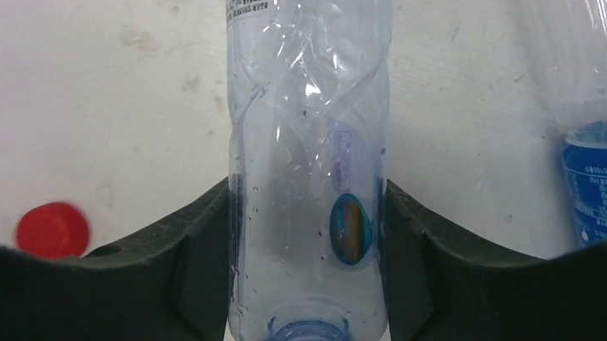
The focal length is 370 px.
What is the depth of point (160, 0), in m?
0.178
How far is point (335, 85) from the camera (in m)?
0.120
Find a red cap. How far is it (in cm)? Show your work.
Pixel: (52, 227)
Endpoints: (16, 235), (89, 226)
Apparent size = √((89 - 16)² + (235 - 226)²) = 74 px
Actual size ≈ 3.6 cm
Depth = focal length × actual size / apparent size = 370 × 3.6 / 74 = 18.0 cm
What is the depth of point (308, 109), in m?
0.118
